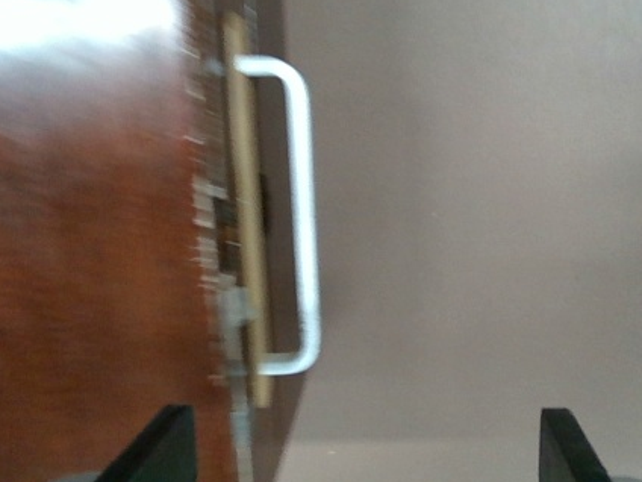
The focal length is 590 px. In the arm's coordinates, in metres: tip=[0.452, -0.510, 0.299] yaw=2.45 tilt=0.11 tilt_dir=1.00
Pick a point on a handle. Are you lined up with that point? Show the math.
Handle: pixel (303, 212)
Going straight down, the gripper lands at: (386, 223)
Offset right in the picture ~ -0.038 m
Offset up in the picture ~ 0.038 m
Picture right, in the arm's axes = (cos(yaw), sin(yaw)) = (cos(2.45), sin(2.45)) = (-0.770, 0.638)
Picture up, in the arm's axes = (-sin(yaw), cos(yaw)) = (-0.638, -0.770)
Move = offset right * picture right + offset up * picture up = -0.038 * (-0.770, 0.638) + 0.038 * (-0.638, -0.770) = (0.005, -0.054) m
Goal = tip + move = (0.452, -0.510) + (0.005, -0.054) = (0.457, -0.564) m
Distance to move = sqrt(0.005**2 + (-0.054)**2) = 0.054 m
Lined up (within 0.02 m)? 0.054 >= 0.02, so no
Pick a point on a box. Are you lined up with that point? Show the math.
Box: pixel (53, 228)
Going straight down, the gripper lands at: (386, 223)
Offset right in the picture ~ -0.134 m
Offset up in the picture ~ 0.045 m
Picture right, in the arm's axes = (cos(yaw), sin(yaw)) = (cos(2.45), sin(2.45)) = (-0.770, 0.638)
Picture up, in the arm's axes = (-sin(yaw), cos(yaw)) = (-0.638, -0.770)
Move = offset right * picture right + offset up * picture up = -0.134 * (-0.770, 0.638) + 0.045 * (-0.638, -0.770) = (0.074, -0.120) m
Goal = tip + move = (0.452, -0.510) + (0.074, -0.120) = (0.526, -0.630) m
Distance to move = sqrt(0.074**2 + (-0.120)**2) = 0.141 m
Lined up (within 0.02 m)? 0.141 >= 0.02, so no
